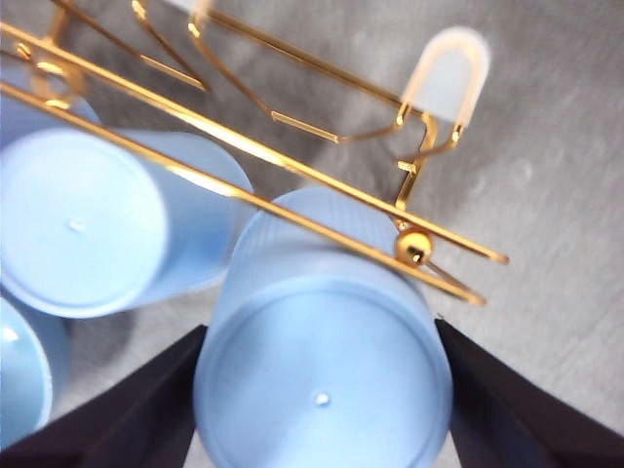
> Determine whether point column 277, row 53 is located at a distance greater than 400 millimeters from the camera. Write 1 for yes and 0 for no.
0
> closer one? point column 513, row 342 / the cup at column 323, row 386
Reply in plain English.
The closer one is the cup at column 323, row 386.
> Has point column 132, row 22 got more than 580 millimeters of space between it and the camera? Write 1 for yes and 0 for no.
0
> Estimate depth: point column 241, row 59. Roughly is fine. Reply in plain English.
257 millimeters, roughly.
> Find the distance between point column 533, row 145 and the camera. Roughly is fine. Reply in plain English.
Point column 533, row 145 sits about 260 millimeters away.
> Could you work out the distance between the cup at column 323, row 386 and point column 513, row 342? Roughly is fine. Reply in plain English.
About 228 millimeters, straight-line.
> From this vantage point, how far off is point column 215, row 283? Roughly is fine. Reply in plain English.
Looks like 279 millimeters.
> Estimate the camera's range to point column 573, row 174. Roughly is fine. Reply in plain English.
Point column 573, row 174 sits about 263 millimeters away.
